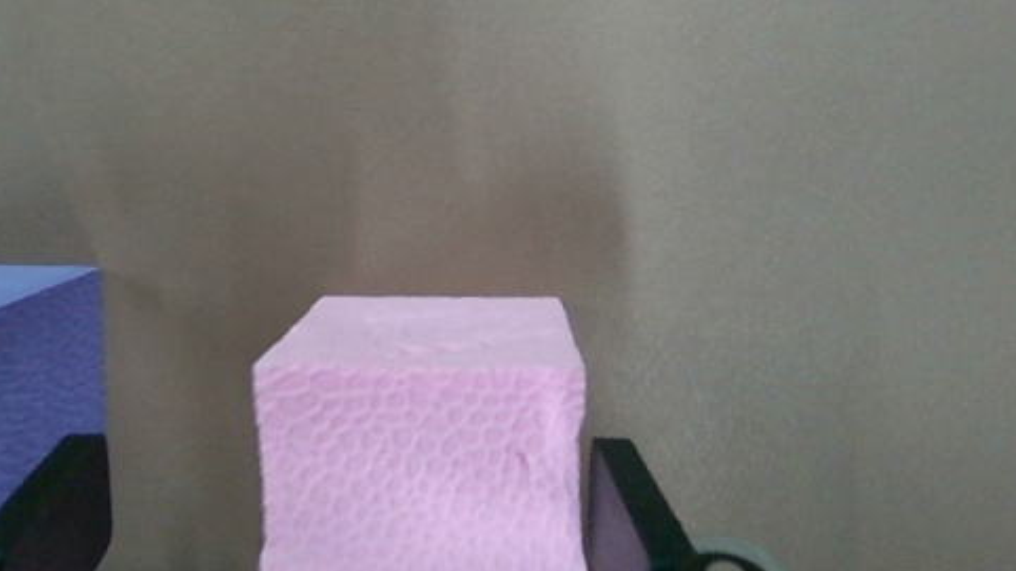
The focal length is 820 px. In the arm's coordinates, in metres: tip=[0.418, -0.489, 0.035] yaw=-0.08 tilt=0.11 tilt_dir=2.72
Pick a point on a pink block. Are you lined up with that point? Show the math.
Pink block: pixel (420, 485)
Spot straight below the gripper: (349, 484)
Error right in the picture ~ 0.016 m
Error up in the picture ~ 0.010 m
Picture right, in the arm's axes = (cos(yaw), sin(yaw)) = (cos(-0.08), sin(-0.08)) = (0.997, -0.080)
Picture up, in the arm's axes = (-sin(yaw), cos(yaw)) = (0.080, 0.997)
Move = error right * picture right + error up * picture up = 0.016 * (0.997, -0.080) + 0.010 * (0.080, 0.997) = (0.017, 0.009) m
Target = tip + move = (0.418, -0.489) + (0.017, 0.009) = (0.435, -0.480) m
Length of the move = sqrt(0.017**2 + 0.009**2) = 0.019 m
Lined up (within 0.02 m)? 0.019 < 0.02, so yes
